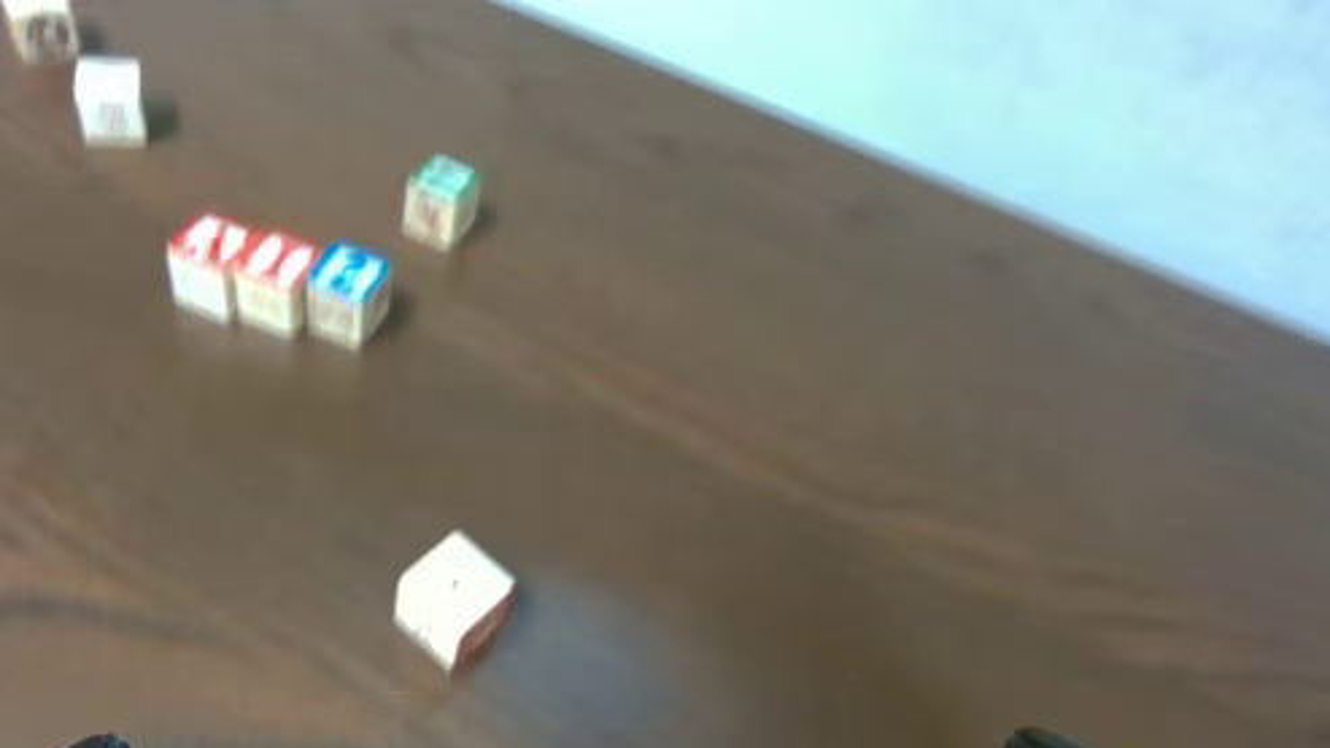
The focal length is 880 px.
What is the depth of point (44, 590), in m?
0.314
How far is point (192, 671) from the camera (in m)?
0.307
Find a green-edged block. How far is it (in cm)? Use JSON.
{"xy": [449, 179], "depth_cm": 45.3}
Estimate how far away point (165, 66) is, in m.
0.517
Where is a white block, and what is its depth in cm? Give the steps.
Pixel: (109, 76)
Endpoints: (109, 58), (109, 147)
Span in pixels = 147 - 58 = 89 px
Physical span ≈ 4.4 cm
Distance from the camera = focal length * physical span / span in pixels = 880 * 4.4 / 89 = 43.5 cm
